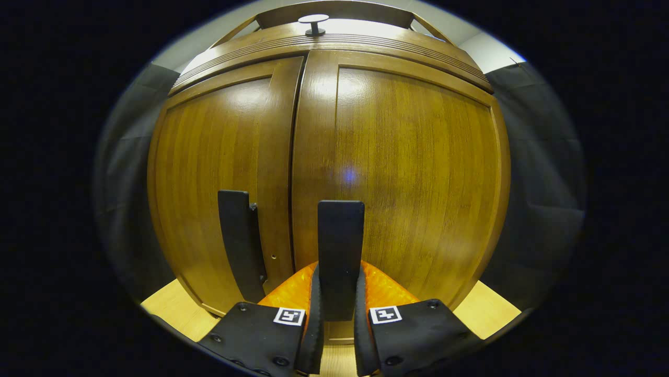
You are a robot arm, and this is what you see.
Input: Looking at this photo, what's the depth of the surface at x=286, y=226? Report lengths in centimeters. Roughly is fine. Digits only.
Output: 14
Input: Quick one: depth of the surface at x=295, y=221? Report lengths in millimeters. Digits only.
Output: 140
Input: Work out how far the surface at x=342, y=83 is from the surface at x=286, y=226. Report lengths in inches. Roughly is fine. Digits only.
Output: 7
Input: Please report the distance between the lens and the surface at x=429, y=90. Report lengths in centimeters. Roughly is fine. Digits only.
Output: 14
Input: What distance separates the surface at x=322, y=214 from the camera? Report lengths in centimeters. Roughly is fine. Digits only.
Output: 11
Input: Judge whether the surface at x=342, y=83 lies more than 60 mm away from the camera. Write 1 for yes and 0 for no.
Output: 1
